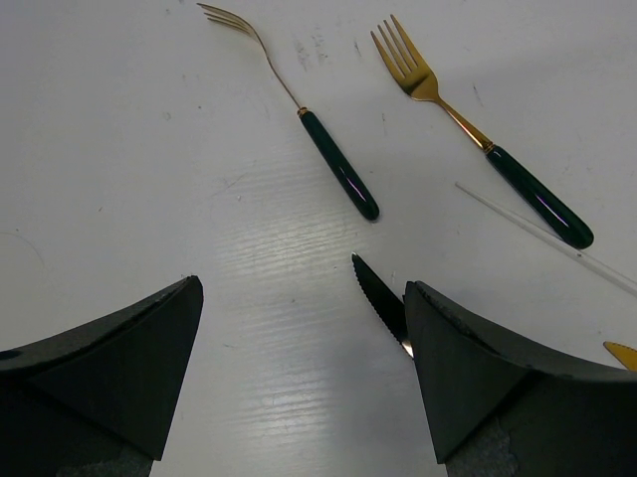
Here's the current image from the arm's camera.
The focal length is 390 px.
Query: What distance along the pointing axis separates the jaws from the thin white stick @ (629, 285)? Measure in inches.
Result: 2 inches ahead.
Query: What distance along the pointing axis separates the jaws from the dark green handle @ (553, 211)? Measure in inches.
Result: 3 inches ahead.
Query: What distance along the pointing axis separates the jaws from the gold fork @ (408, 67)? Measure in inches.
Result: 7 inches ahead.
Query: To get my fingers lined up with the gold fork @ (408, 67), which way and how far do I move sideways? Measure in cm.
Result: 7 centimeters right, roughly.
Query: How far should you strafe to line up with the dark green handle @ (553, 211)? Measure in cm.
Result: 15 centimeters right, roughly.
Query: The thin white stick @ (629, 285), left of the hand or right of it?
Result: That's right.
